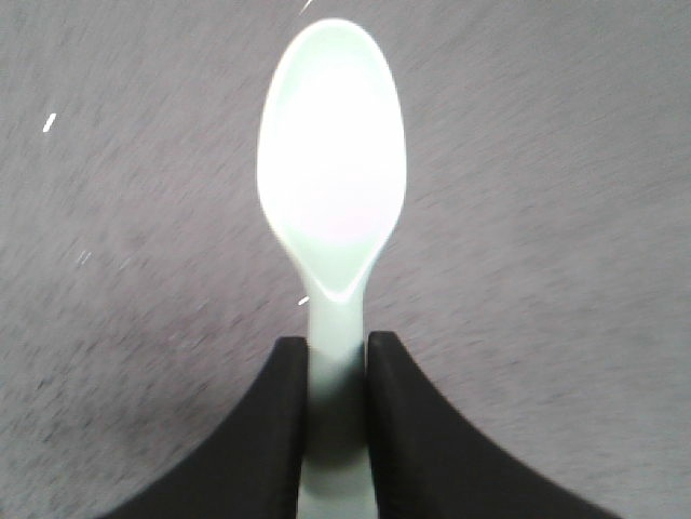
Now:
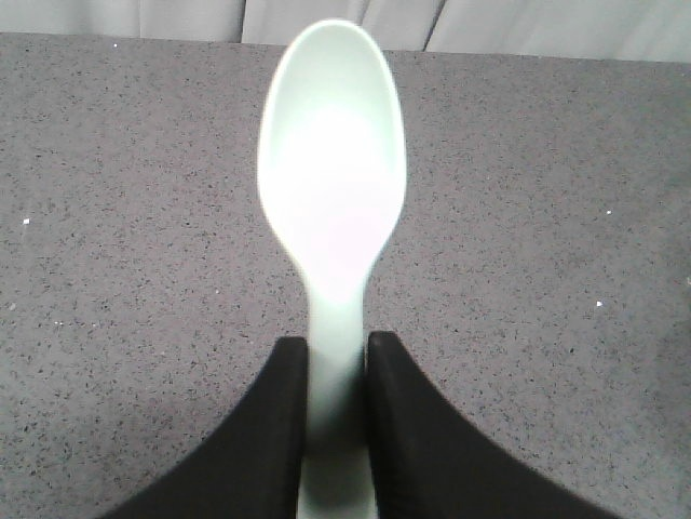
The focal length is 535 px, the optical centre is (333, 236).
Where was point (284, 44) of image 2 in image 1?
out of view
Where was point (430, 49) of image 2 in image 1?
out of view
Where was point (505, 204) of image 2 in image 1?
[581, 168]
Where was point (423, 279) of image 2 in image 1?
[485, 250]
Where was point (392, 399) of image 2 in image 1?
on the gripper
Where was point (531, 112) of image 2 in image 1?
[616, 60]
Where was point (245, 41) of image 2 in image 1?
out of view
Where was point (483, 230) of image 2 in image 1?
[554, 197]
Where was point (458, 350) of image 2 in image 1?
[520, 337]
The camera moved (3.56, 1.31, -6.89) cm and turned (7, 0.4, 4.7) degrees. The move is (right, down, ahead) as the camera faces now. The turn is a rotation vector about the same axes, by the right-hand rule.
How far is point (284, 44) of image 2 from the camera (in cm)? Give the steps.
In image 1: out of view, so can't triangulate
Estimated depth ≈ 61.3 cm
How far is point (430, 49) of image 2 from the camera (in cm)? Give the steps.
In image 1: out of view, so can't triangulate
Estimated depth ≈ 66.6 cm
